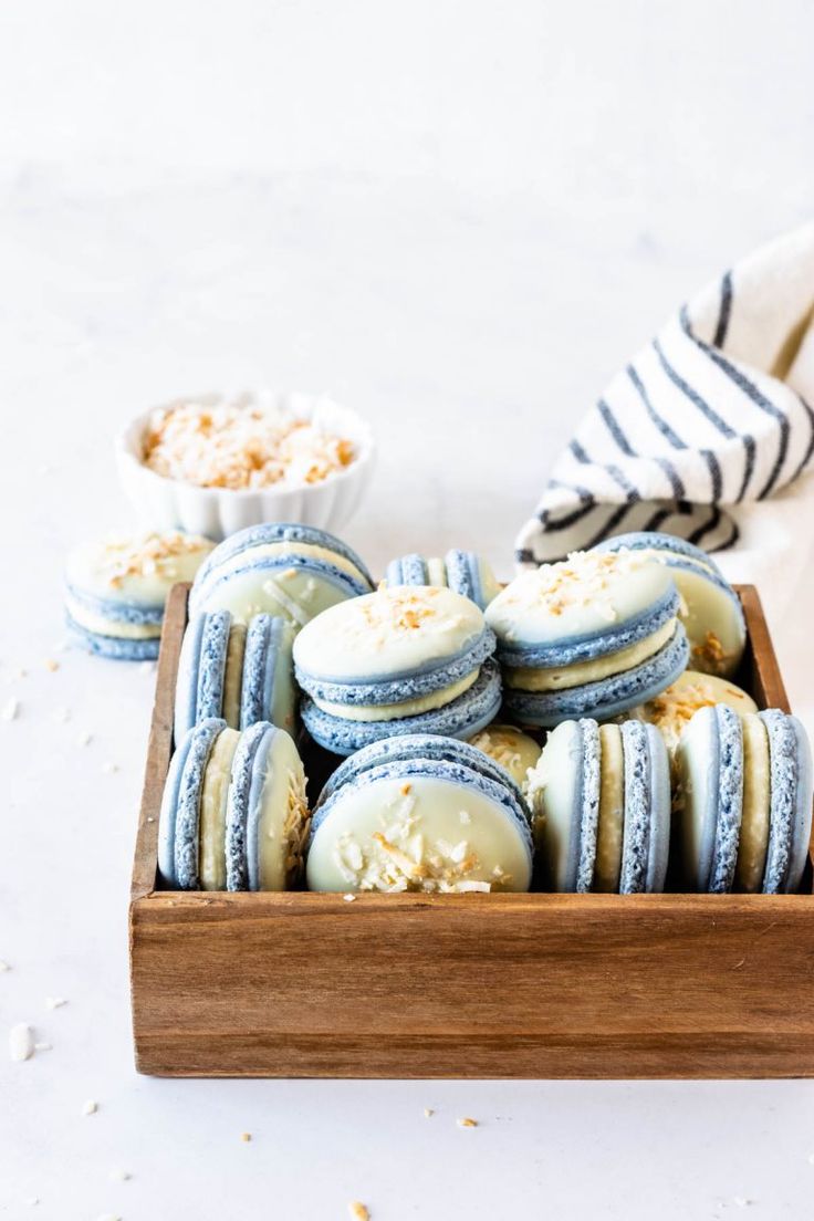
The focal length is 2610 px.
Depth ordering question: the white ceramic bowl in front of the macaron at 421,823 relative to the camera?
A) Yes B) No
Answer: B)
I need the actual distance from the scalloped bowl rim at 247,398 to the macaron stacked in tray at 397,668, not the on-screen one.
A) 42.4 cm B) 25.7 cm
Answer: B)
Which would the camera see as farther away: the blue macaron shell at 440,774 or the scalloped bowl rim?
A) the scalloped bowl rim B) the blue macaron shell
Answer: A)
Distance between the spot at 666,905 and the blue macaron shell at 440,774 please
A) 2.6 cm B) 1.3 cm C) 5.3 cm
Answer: C)
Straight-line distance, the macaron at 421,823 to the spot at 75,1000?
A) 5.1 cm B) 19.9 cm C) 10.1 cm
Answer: C)
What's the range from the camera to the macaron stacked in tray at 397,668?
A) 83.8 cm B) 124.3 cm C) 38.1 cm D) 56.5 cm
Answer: D)
